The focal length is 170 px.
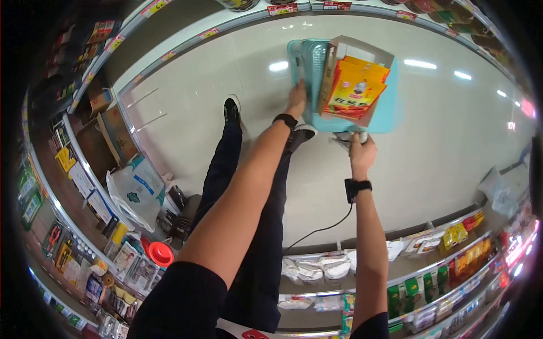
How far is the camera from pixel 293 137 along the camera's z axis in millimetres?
401

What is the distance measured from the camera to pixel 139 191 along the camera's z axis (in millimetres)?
754

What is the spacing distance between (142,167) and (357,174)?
1140mm

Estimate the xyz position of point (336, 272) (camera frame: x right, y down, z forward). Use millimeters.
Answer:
(563, 937, 1456)

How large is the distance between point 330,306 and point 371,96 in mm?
1661

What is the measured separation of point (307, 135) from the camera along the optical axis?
3.001ft

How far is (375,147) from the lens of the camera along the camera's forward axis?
0.405m

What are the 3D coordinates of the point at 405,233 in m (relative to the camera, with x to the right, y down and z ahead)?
(1.321, 0.594, 1.390)

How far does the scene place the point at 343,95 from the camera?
0.363 m

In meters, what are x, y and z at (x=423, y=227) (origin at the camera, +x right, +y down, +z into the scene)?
(1.642, 0.576, 1.401)

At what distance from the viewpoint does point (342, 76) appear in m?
0.311

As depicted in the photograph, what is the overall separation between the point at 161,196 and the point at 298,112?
1001 millimetres

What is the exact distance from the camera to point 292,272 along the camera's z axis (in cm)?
153.9

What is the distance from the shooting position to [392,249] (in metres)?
1.351

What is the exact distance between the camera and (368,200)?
1.155ft
